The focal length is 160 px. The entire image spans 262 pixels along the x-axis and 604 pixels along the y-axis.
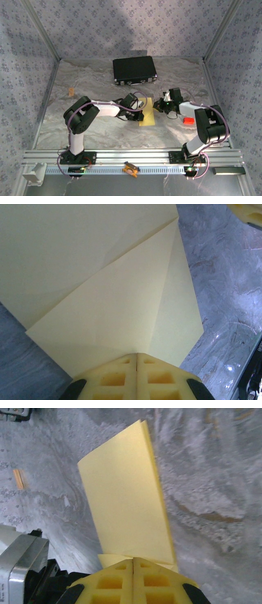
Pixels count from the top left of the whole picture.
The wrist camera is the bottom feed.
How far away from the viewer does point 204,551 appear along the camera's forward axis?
0.302 ft

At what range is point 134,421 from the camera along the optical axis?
0.110 m

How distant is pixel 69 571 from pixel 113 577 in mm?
294

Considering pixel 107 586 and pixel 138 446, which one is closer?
pixel 107 586

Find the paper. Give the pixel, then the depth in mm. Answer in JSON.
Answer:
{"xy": [123, 497], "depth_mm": 137}

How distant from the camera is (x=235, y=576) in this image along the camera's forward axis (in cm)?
8.2

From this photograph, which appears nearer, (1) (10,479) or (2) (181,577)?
(2) (181,577)

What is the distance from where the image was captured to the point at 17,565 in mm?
110

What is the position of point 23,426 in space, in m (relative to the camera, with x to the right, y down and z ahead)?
(-0.233, -0.172, 0.341)

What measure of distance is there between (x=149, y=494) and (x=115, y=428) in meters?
0.060

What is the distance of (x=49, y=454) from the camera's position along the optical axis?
10.03 inches

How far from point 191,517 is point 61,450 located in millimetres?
195

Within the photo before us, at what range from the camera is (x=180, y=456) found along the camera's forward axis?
0.090 metres

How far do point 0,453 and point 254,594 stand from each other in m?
0.831

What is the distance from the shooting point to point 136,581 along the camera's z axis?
6.6 centimetres

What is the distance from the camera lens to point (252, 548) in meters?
0.074

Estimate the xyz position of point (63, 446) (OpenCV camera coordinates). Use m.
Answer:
(-0.090, -0.078, 0.208)

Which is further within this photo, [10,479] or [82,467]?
[10,479]
